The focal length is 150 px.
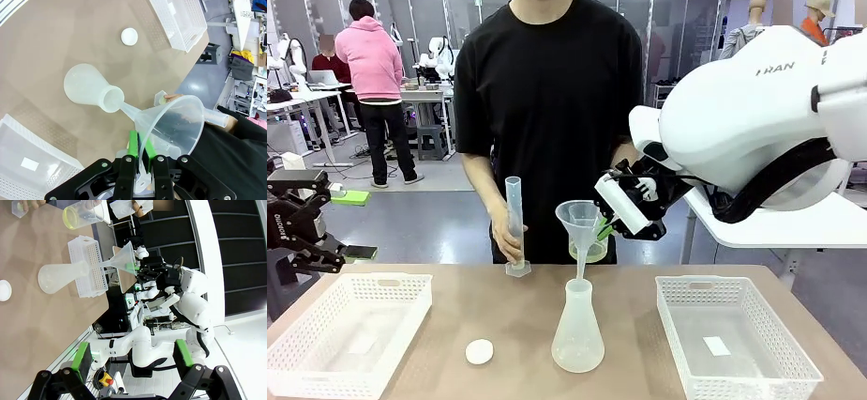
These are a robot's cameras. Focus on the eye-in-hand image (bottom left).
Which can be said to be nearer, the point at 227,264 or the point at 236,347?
the point at 236,347

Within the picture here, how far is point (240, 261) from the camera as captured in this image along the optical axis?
4.060m

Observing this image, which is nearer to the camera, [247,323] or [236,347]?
[236,347]

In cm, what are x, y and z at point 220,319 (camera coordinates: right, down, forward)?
(304.2, 58.7, 464.3)

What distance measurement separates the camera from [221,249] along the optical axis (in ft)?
13.464

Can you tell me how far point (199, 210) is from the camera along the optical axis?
3830 mm

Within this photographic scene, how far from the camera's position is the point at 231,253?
159.82 inches

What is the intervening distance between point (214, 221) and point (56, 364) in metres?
5.301

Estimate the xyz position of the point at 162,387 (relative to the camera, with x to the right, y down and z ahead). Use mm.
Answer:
(606, 1733, 2711)

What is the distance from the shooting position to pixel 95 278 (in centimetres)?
83.7

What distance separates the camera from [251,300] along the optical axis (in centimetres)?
431.9

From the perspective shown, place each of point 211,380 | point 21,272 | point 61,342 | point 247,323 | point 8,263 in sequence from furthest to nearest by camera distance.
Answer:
1. point 247,323
2. point 61,342
3. point 21,272
4. point 8,263
5. point 211,380

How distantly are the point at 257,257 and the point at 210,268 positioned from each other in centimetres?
205.3

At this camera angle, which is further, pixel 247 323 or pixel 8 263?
pixel 247 323

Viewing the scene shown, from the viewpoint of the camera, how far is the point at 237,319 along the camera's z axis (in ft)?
14.693

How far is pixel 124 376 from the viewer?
10.649 feet

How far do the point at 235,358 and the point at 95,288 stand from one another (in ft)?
12.053

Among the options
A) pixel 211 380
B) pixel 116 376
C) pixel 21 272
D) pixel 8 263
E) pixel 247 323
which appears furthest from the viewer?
pixel 247 323

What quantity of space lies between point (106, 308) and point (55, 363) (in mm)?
541

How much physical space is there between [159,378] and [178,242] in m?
4.037

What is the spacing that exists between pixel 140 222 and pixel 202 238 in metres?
2.105

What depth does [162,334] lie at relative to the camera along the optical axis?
186.24 inches

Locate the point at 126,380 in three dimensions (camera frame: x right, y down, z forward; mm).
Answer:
(-152, 1775, 3136)
